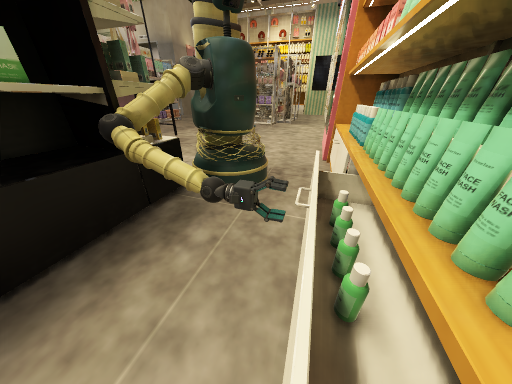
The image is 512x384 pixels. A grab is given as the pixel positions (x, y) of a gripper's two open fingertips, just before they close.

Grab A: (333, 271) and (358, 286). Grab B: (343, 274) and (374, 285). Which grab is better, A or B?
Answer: B

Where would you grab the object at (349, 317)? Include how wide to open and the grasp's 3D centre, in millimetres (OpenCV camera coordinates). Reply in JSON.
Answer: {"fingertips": [[345, 272], [371, 287]], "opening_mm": 53, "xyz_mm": [223, 192, 394]}

